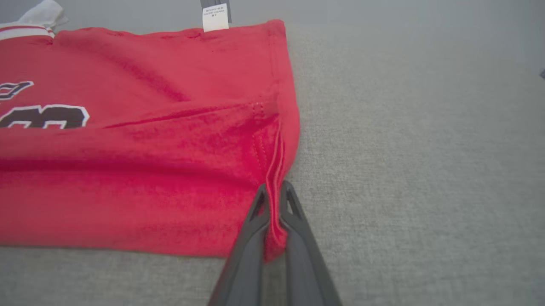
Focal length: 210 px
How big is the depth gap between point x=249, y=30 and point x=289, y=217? Approx. 127 millimetres.
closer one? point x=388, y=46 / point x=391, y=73 Point x=391, y=73.
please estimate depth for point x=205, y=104 Approx. 131 millimetres.
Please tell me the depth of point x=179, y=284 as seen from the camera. Approx. 87 millimetres.
